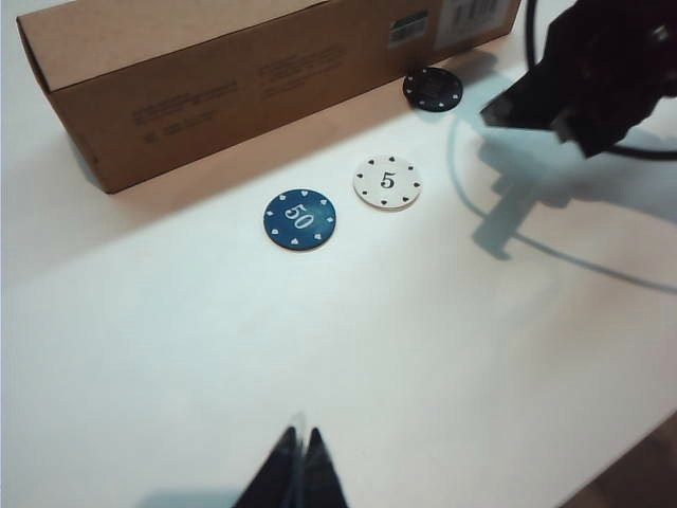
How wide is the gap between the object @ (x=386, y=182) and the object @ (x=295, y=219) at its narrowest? 17 mm
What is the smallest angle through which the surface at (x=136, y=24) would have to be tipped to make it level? 0°
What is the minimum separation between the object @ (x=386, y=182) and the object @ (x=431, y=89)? 46 mm
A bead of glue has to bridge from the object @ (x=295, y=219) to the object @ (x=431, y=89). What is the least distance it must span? 93 mm
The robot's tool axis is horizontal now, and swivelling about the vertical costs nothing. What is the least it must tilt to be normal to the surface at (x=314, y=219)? 89°
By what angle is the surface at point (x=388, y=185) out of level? 1°
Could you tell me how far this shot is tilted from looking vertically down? 31°
